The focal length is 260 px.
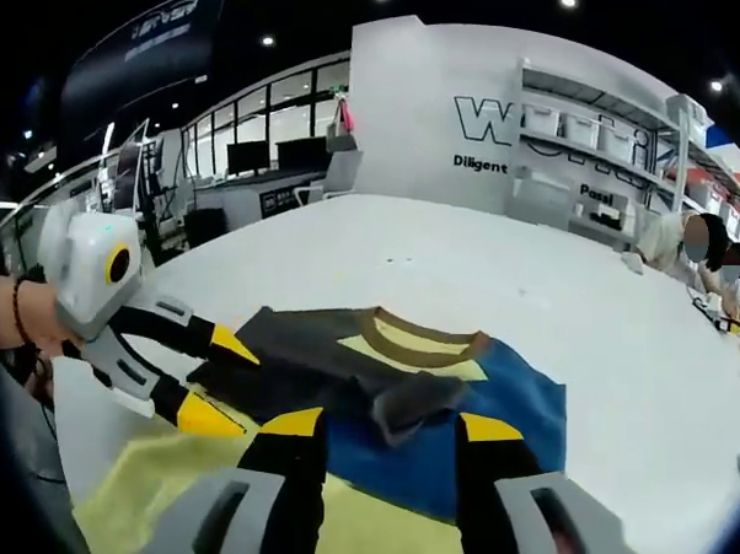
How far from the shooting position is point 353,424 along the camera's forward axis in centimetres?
16.9

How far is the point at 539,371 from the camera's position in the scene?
211 mm

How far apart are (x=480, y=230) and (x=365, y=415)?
1.999 ft

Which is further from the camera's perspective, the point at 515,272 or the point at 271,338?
the point at 515,272

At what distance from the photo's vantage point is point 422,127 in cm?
226.4

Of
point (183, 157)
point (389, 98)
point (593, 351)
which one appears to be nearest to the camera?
point (593, 351)

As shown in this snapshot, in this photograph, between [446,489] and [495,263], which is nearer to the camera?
[446,489]

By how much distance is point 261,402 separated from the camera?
18.3cm

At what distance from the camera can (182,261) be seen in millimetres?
480

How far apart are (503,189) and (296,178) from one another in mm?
1953

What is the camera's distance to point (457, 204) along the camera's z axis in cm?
244.4

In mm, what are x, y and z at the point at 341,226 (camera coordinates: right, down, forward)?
(-72, -126, 636)

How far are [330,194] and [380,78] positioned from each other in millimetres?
1574

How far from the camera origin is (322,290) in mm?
357

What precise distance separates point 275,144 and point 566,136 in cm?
371.7

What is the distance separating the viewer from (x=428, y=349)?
0.249 meters

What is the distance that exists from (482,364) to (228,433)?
0.728ft

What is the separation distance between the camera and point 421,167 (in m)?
2.453

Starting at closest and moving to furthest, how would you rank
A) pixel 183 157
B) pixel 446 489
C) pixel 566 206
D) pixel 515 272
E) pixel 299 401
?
pixel 446 489 < pixel 299 401 < pixel 515 272 < pixel 566 206 < pixel 183 157

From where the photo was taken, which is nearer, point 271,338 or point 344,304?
point 271,338

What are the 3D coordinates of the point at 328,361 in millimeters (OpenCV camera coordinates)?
(-38, 77, 227)

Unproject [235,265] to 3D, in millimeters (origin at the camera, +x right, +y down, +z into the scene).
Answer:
(-253, -24, 442)

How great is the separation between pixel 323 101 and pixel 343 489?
13.436 feet
